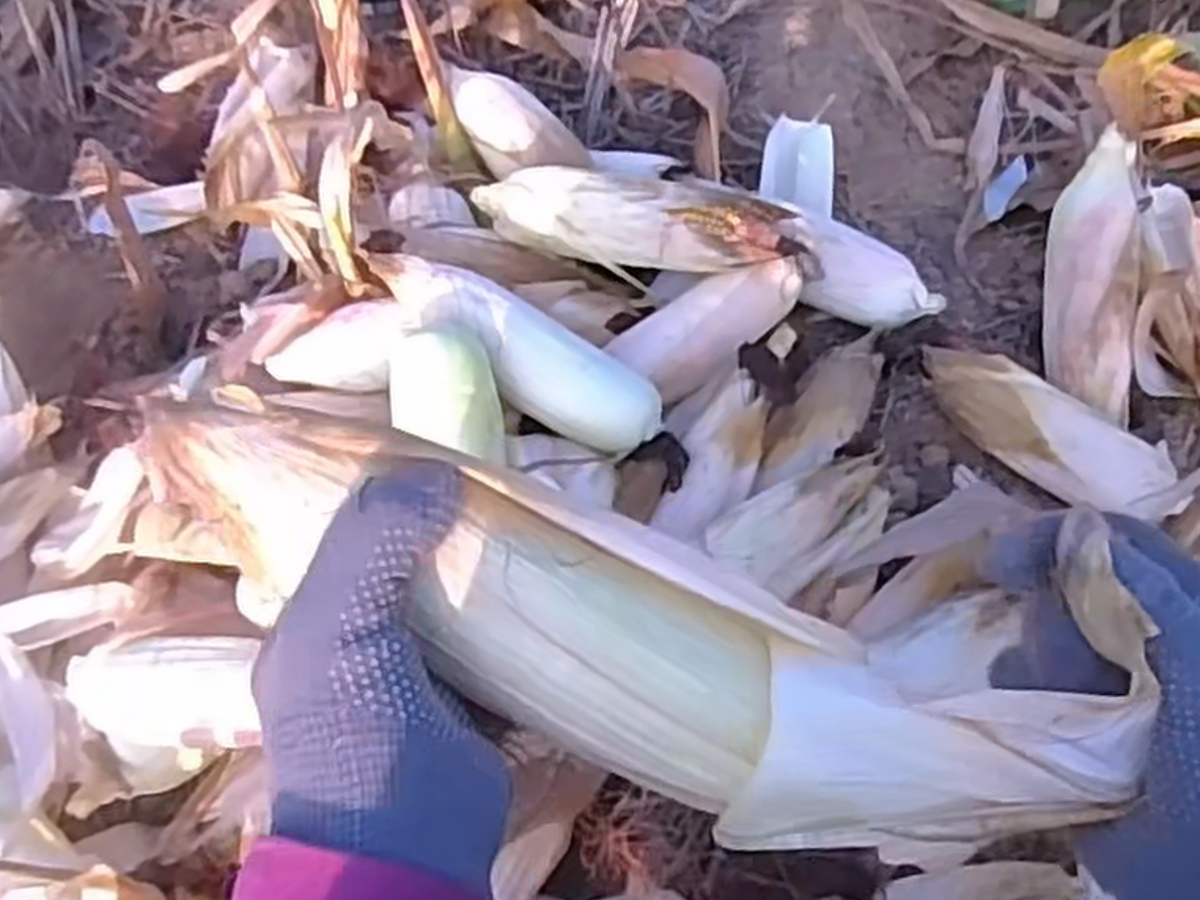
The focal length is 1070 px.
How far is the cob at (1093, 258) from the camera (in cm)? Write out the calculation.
Endpoints: (1108, 124), (1102, 417)
Physical size ~ 23.9 cm
Size in the image = sqrt((1108 - 1102)**2 + (417 - 124)**2) = 293 px
Depth = focal length * physical size / size in the image = 1070 * 23.9 / 293 = 87.3 cm
